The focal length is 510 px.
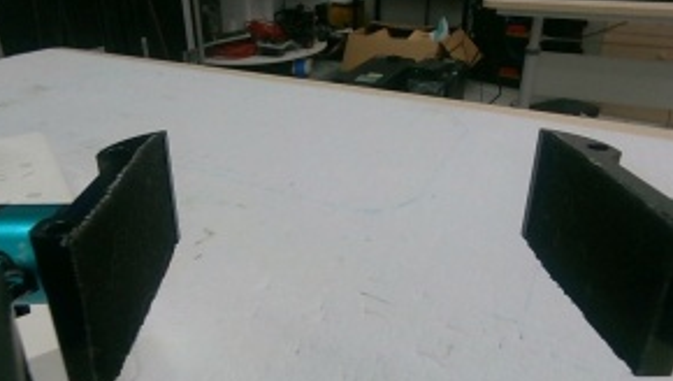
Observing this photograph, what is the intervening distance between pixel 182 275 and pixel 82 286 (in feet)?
0.551

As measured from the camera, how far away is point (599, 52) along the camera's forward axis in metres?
2.085

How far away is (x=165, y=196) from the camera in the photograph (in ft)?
0.369

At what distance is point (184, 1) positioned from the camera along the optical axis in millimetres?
2561

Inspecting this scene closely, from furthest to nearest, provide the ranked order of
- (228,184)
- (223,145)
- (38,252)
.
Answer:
(223,145), (228,184), (38,252)

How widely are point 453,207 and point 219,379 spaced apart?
0.166 meters

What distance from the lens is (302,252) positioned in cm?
25.1

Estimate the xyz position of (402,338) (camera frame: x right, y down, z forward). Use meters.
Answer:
(0.026, 0.058, 0.200)

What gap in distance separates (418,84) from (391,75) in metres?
0.109

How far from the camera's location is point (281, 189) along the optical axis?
1.021 feet

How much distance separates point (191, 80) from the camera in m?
0.528

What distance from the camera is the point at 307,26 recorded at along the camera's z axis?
9.777 feet

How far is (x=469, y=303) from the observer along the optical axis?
219mm

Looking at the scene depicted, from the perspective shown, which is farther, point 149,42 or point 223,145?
point 149,42

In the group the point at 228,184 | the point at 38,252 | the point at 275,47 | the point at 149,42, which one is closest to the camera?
the point at 38,252

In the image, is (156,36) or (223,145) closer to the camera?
(223,145)

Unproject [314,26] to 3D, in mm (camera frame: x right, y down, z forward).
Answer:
(-137, -991, 3049)

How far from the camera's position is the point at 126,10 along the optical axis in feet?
7.525

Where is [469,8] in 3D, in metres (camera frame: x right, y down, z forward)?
(0.714, -0.981, 2.748)

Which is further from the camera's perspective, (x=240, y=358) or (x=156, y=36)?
(x=156, y=36)

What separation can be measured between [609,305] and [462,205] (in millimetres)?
206

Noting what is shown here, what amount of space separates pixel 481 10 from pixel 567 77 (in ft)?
3.486

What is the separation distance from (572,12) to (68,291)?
1.388m
